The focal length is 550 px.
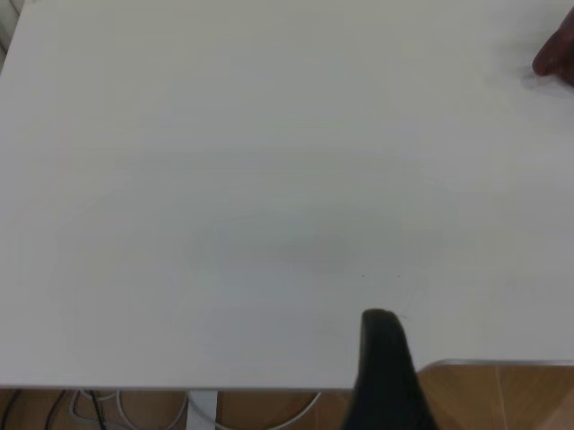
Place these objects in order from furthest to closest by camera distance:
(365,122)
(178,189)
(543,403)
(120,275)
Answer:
1. (543,403)
2. (365,122)
3. (178,189)
4. (120,275)

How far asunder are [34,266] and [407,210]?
339 millimetres

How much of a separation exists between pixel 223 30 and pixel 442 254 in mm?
344

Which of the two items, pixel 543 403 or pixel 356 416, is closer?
pixel 356 416

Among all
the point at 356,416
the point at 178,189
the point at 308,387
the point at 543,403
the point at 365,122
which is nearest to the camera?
the point at 356,416

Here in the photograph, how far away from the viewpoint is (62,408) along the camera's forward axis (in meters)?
1.143

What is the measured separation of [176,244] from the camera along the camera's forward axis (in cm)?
49.8

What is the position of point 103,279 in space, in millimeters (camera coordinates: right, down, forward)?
(-165, 51, 483)

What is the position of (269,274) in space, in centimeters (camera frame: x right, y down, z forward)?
(-2.1, 4.7, 48.4)

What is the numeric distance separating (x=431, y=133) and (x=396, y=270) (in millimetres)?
154

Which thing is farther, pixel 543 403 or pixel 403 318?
pixel 543 403

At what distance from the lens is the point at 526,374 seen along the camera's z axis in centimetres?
110.3

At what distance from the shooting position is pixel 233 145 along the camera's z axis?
0.546m

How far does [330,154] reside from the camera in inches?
21.30

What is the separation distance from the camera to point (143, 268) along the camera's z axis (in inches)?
19.19

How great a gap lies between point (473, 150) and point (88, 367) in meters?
0.401

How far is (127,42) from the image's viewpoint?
1.993ft

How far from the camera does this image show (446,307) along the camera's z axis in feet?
1.542

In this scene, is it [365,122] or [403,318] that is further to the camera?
[365,122]

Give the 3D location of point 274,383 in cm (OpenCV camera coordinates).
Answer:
(-1.5, 13.1, 44.3)

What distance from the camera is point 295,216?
1.674 ft

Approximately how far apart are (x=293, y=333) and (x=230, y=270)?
8.0 cm

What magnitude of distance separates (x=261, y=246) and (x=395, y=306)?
0.129m
